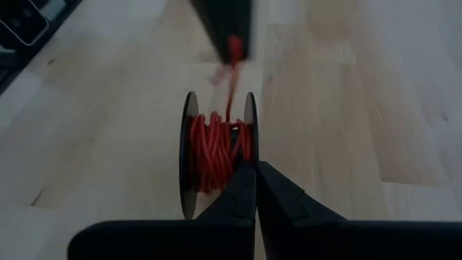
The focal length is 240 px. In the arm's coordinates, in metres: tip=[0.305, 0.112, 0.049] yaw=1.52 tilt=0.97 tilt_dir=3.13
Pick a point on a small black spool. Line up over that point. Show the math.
Small black spool: at (216, 156)
Going straight down, the gripper lands at: (254, 206)
Error right in the image ≈ -0.018 m
Error up in the image ≈ 0.007 m
Image right, in the arm's axes = (cos(yaw), sin(yaw)) = (cos(1.52), sin(1.52)) = (0.051, 0.999)
Image up, in the arm's axes = (-sin(yaw), cos(yaw)) = (-0.999, 0.051)
Move = error right × image right + error up × image up = -0.018 × (0.051, 0.999) + 0.007 × (-0.999, 0.051) = (-0.008, -0.018) m
Goal = tip + move = (0.305, 0.112) + (-0.008, -0.018) = (0.297, 0.094) m
Distance to move = √((-0.008)² + (-0.018)²) = 0.01970 m
Lined up before moving (within 0.02 m)? 0.01970 < 0.02, so yes
